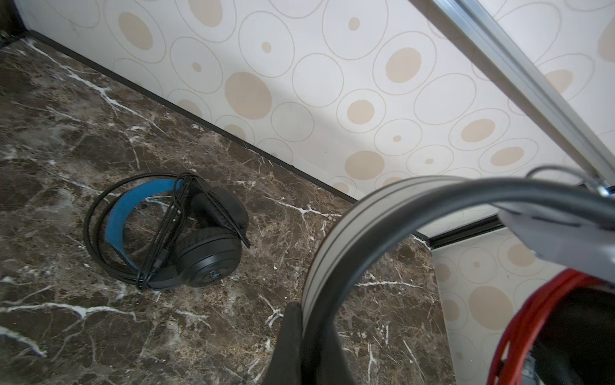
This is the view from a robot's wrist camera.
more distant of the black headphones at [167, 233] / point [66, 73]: point [66, 73]
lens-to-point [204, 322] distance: 343mm
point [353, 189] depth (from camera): 664mm
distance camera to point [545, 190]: 64mm
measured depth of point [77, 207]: 327mm
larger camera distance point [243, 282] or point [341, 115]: point [341, 115]
